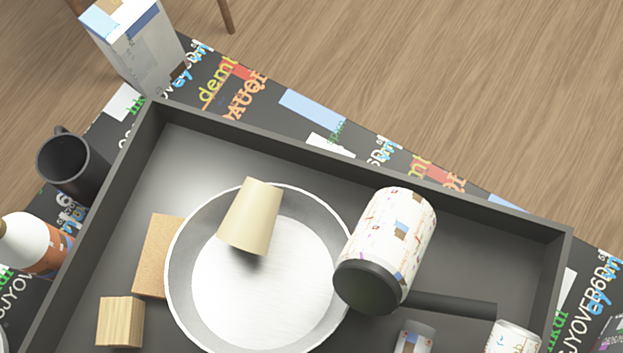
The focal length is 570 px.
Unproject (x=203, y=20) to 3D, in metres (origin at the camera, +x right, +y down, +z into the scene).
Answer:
(-0.366, -0.528, 1.933)

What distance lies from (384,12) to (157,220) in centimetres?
134.6

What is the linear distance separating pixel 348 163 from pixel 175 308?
28.8cm

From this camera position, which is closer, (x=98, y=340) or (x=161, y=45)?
(x=98, y=340)

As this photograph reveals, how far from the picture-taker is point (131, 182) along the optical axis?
82.7 cm

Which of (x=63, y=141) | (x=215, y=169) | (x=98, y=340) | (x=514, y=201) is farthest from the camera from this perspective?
(x=514, y=201)

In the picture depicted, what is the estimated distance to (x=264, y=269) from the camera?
75.1cm

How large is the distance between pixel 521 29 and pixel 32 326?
1.679 metres

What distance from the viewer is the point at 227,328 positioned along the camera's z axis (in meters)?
0.712

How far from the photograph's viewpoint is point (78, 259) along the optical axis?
75.2cm

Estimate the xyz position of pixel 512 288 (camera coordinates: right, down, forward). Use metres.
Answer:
(0.270, 0.150, 0.763)

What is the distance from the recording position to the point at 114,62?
829 millimetres

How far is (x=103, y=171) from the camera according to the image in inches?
30.95

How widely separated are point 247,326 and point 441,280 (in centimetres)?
26.8

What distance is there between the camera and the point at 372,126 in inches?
69.44

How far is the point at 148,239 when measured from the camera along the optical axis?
0.787 meters

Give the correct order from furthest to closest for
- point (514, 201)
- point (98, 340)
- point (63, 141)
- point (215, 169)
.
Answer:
point (514, 201)
point (215, 169)
point (63, 141)
point (98, 340)

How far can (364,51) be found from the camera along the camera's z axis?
6.096 ft

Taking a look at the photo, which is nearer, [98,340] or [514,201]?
[98,340]

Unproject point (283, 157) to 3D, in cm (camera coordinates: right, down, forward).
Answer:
(-4.2, -2.8, 83.7)

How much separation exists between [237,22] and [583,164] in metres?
1.186

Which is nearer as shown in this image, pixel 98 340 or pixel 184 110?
pixel 98 340

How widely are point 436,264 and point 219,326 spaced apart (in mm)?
303
